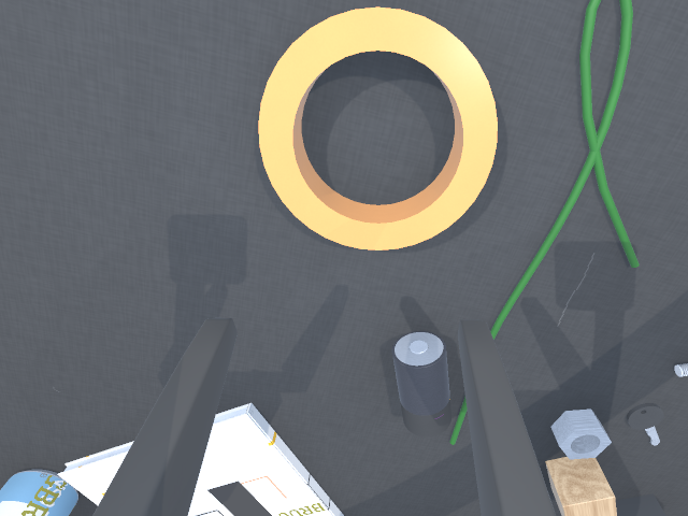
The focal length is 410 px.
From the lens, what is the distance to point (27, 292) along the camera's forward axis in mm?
270

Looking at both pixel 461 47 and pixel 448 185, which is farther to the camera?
pixel 448 185

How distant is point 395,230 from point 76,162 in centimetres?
16.6

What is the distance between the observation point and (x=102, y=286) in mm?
263

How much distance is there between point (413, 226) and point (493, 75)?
0.261ft

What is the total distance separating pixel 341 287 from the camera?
0.825ft

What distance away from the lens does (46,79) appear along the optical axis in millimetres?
207

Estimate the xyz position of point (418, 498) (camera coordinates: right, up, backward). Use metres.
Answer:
(0.065, -0.205, -0.350)

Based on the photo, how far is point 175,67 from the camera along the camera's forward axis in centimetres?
19.9

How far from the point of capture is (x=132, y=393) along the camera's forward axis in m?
0.307

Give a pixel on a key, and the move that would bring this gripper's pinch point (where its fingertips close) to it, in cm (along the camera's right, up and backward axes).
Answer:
(646,419), offset (22.1, -10.0, -16.8)

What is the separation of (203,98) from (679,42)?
0.725 ft

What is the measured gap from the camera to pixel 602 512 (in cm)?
28.6

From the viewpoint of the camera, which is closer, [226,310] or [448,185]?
[448,185]

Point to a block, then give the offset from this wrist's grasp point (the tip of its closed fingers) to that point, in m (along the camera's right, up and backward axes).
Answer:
[581,487], offset (0.174, -0.150, -0.174)

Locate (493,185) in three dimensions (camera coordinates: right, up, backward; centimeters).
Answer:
(8.0, 3.8, -21.3)

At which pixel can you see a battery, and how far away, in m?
(423, 383), 0.240 m

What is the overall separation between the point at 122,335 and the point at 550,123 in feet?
0.929

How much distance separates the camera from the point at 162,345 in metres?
0.283

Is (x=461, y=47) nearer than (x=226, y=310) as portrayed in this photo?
Yes

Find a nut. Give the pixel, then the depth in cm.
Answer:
(578, 427), 27.6 cm
